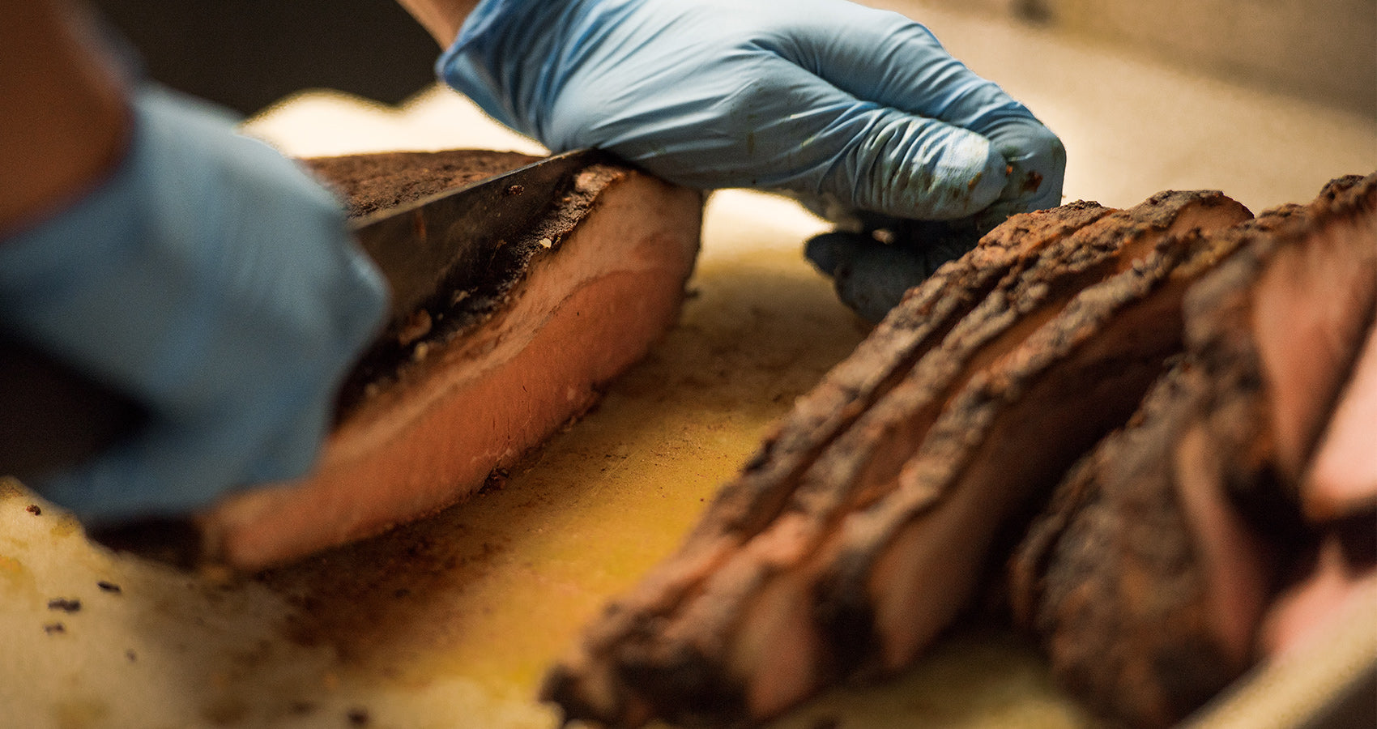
Q: Pick the nearer of the metal knife blade located at 458,226 and the spot at 198,432.
A: The spot at 198,432 is nearer.
Q: what is distance between the metal knife blade located at 458,226 and the spot at 500,50
In millimeters, please.
A: I get 158 mm.
Q: I'd like the distance from the camera to the spot at 658,500. In millimeters, please.
A: I'd estimate 434 mm.
